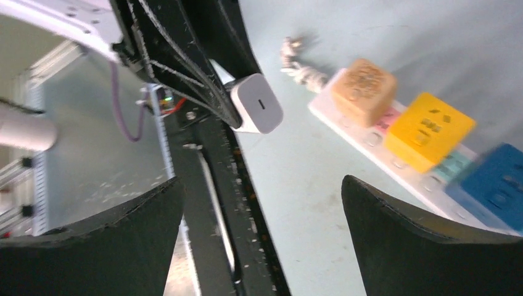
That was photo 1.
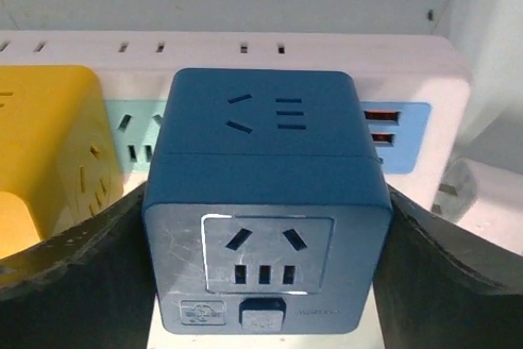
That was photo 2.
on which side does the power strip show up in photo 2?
right
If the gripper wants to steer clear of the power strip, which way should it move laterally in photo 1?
left
